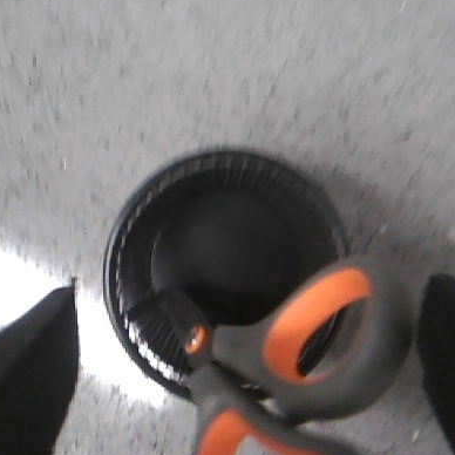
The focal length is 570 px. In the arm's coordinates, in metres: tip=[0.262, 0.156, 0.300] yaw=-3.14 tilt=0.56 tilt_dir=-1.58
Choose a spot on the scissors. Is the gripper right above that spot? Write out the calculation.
Scissors: at (258, 354)
Going straight down, the gripper lands at: (256, 316)
Error right in the image ≈ 0.001 m
Error up in the image ≈ -0.009 m
Image right, in the arm's axes = (cos(yaw), sin(yaw)) = (cos(-3.14), sin(-3.14)) = (-1.000, -0.002)
Image up, in the arm's axes = (-sin(yaw), cos(yaw)) = (0.002, -1.000)
Move = error right × image right + error up × image up = 0.001 × (-1.000, -0.002) + (-0.009) × (0.002, -1.000) = (-0.001, 0.009) m
New position = tip + move = (0.262, 0.156) + (-0.001, 0.009) = (0.261, 0.165) m
Length of the move = √((-0.001)² + 0.009²) = 0.009 m
Lined up (within 0.02 m)? 0.009 < 0.02, so yes
